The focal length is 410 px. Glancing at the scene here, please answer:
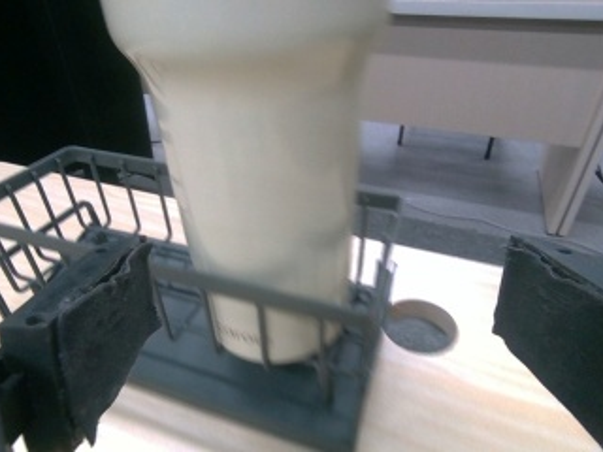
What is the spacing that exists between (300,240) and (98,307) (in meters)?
0.100

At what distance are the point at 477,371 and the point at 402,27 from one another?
129.2 centimetres

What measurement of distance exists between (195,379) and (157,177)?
12.7 centimetres

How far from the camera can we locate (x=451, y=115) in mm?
1406

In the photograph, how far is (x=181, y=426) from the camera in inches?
8.68

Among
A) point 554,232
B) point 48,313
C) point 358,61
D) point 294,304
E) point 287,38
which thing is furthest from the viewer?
point 554,232

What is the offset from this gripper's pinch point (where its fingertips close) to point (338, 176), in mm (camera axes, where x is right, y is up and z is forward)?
(9, 25, 43)

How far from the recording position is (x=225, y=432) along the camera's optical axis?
0.218 metres

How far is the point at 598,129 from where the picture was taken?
1.248 metres

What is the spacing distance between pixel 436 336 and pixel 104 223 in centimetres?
30.7

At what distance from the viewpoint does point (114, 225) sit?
38.3cm

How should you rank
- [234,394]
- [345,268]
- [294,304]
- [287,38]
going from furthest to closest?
[234,394] > [345,268] > [294,304] > [287,38]

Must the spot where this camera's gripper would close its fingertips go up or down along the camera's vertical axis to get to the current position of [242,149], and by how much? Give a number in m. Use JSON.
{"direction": "up", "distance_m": 0.032}

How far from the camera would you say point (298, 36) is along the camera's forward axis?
11.4 cm

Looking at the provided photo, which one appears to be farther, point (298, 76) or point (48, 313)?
point (298, 76)

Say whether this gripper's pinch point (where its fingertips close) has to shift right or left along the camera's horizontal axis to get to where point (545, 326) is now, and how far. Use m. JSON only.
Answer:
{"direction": "right", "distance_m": 0.042}

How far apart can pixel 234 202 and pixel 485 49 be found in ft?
4.461

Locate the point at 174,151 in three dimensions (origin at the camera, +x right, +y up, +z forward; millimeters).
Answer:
(-47, 28, 151)

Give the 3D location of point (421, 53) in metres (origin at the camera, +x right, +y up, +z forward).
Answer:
(0.383, 0.556, 1.330)

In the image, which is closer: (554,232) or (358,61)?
(358,61)

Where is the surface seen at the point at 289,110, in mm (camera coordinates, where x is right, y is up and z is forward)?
(-4, 37, 131)

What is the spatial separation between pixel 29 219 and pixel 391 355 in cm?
35.9

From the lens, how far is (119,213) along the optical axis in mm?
400

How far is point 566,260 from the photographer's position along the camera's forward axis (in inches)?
3.12

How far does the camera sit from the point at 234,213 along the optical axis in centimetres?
15.3

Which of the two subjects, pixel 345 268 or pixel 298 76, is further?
pixel 345 268

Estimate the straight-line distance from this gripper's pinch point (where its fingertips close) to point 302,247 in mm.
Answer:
52
